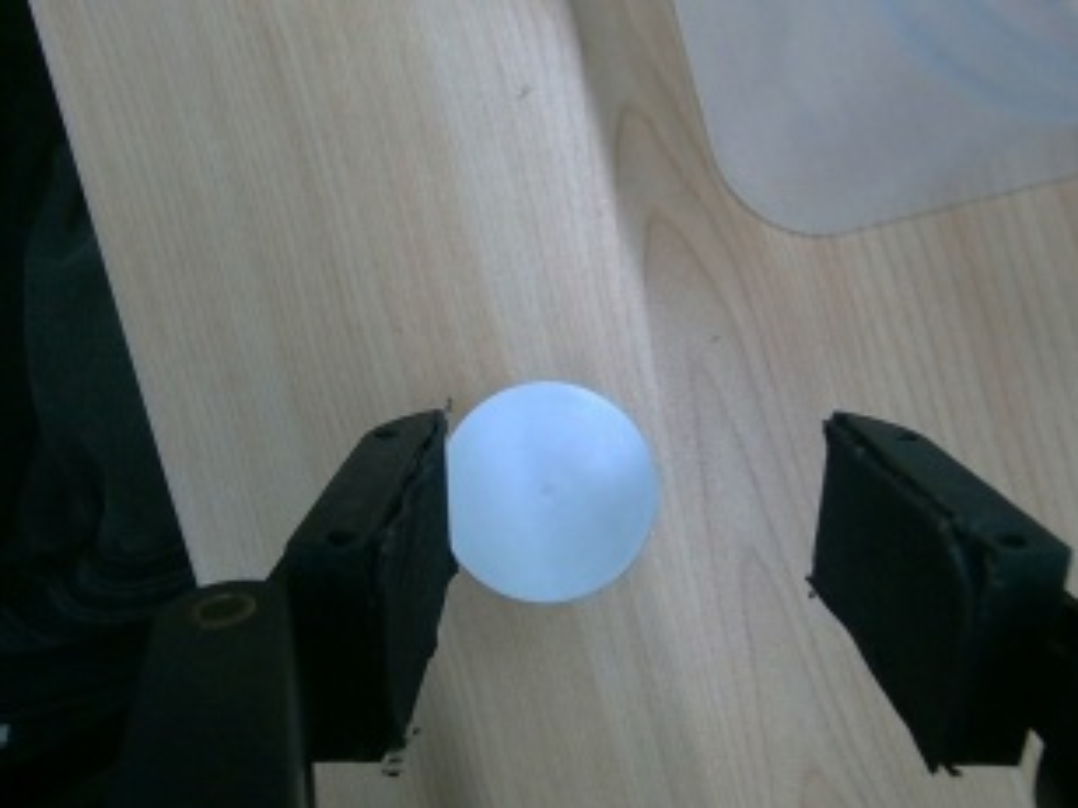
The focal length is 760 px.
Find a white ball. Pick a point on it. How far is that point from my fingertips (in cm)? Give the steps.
Where the fingertips would meet: at (628, 477), depth ≈ 11.2 cm
White ball: at (551, 477), depth ≈ 13.7 cm
Forward = object depth - fingertip depth = 13.7 - 11.2 = 2.5 cm
Right of the fingertips ≈ -1.2 cm
Down from the fingertips ≈ 0.2 cm
Total distance = sqrt(forward^2 + right^2 + down^2) = sqrt(2.5^2 + (-1.2)^2 + 0.2^2) = 2.8 cm
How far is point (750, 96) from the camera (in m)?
0.193
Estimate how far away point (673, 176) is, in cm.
19.1
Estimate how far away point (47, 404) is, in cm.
25.5
